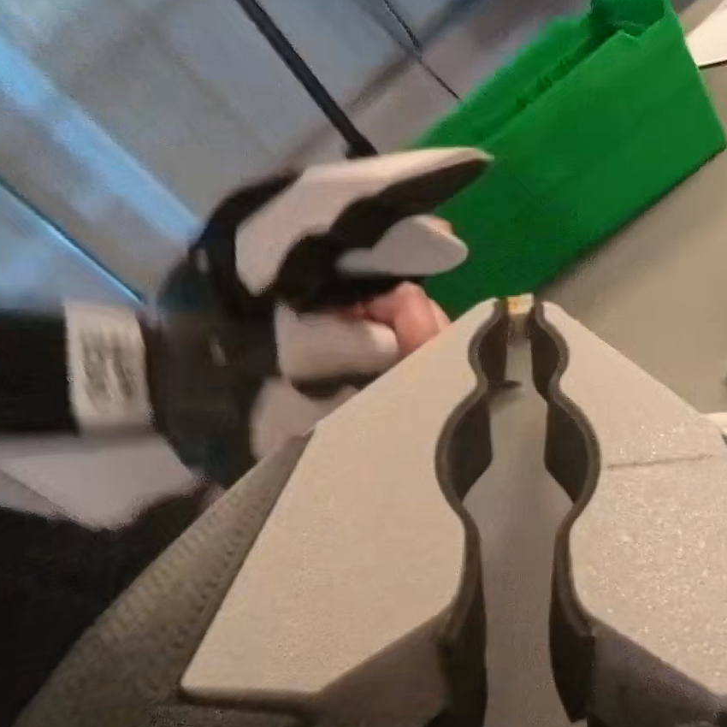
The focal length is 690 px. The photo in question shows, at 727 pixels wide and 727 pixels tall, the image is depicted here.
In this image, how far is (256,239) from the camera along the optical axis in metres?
0.232

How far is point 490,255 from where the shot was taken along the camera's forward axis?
1.489ft

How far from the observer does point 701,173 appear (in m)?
0.407

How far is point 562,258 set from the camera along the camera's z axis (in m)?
0.453

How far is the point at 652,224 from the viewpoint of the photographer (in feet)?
1.347

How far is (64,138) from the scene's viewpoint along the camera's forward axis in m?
2.904

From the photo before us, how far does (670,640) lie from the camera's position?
2.48 inches
